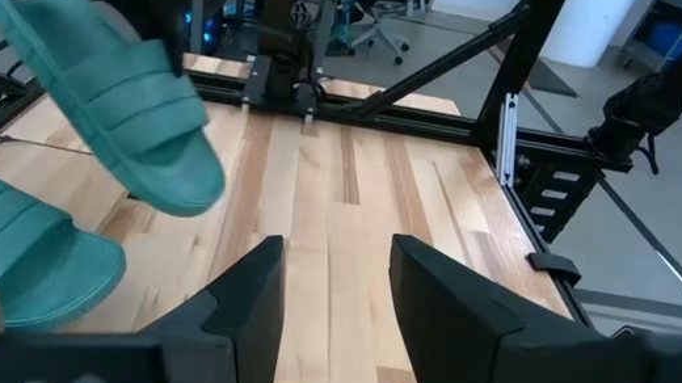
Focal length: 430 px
**how much distance between gripper fingers and the carried teal slide near (134, 110)
[A] 35.5cm
[B] 23.7cm**
[B]

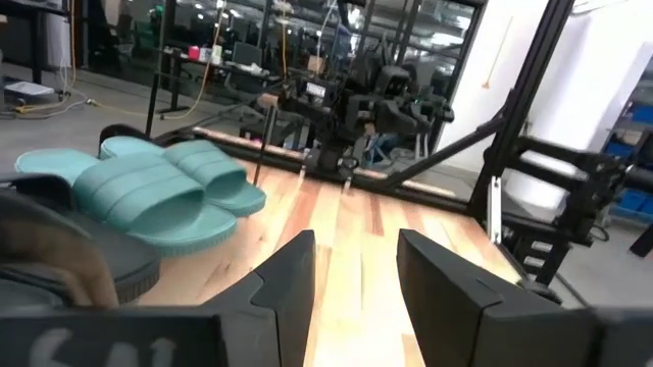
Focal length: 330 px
**how much distance between gripper fingers and the carried teal slide near (135, 192)
[A] 27.2cm
[B] 58.7cm**
[A]

